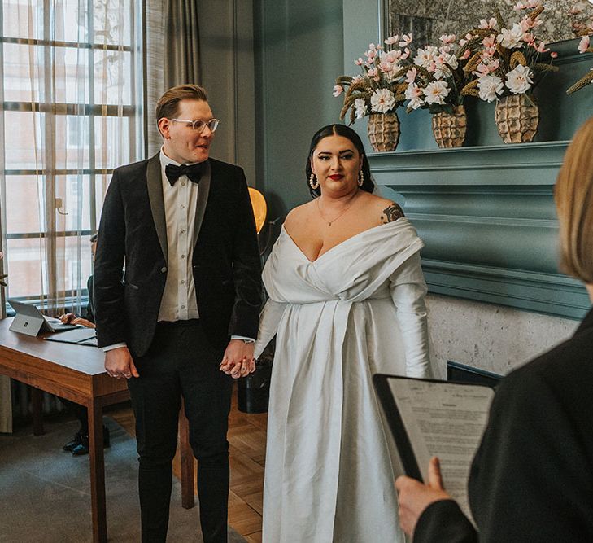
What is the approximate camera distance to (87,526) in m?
3.02

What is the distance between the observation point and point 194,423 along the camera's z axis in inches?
96.0

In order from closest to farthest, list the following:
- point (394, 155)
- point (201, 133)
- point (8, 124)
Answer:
point (201, 133), point (394, 155), point (8, 124)

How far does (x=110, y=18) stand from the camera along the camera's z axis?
4391 millimetres

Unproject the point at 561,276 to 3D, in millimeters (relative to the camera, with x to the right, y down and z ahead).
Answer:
(947, 17, 2564)

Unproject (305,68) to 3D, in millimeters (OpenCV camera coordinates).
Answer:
(56, -1265, 4484)

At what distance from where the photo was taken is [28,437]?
412cm

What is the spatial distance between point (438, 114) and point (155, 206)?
1218 millimetres

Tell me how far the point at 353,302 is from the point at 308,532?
782 mm

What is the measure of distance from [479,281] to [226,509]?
1329 mm

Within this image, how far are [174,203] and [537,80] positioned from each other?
1346 millimetres

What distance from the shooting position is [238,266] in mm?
2482

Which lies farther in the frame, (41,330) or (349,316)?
(41,330)

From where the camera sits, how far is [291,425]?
244cm

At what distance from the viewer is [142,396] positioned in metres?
2.39

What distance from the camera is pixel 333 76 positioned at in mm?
4230

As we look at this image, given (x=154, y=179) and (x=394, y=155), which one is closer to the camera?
(x=154, y=179)

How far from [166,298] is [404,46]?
1532 mm

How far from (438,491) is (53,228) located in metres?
3.78

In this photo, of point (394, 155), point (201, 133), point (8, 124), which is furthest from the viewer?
point (8, 124)

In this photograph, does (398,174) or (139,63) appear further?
(139,63)

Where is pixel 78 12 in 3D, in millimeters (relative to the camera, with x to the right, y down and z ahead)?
(-1301, -1543, 4285)

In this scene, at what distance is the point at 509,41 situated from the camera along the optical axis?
2.51 m
